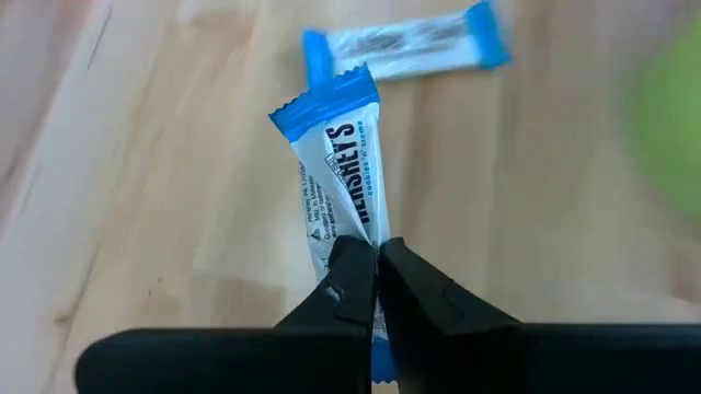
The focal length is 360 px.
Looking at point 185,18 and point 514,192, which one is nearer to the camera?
point 514,192

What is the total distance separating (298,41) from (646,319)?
20.4cm

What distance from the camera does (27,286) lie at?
156 millimetres

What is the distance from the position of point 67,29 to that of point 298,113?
0.162 metres

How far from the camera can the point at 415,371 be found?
0.233 ft

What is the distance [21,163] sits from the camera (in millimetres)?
168

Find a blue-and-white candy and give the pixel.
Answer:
(334, 176)

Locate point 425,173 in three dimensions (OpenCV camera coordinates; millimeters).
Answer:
(36, -10, 166)

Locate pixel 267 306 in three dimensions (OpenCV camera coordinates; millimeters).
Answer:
(-35, 48, 154)

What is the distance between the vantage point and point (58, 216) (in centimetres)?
16.3

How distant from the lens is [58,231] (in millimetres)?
161

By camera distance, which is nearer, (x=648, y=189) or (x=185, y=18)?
(x=648, y=189)

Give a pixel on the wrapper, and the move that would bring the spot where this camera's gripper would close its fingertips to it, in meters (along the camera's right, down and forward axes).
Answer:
(348, 229), offset (-0.010, -0.008, -0.003)

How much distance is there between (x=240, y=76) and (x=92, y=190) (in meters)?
0.088

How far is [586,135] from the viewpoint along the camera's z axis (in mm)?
169

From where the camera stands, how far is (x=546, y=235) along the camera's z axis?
159mm

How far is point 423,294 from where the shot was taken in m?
0.070

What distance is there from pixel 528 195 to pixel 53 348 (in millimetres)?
219
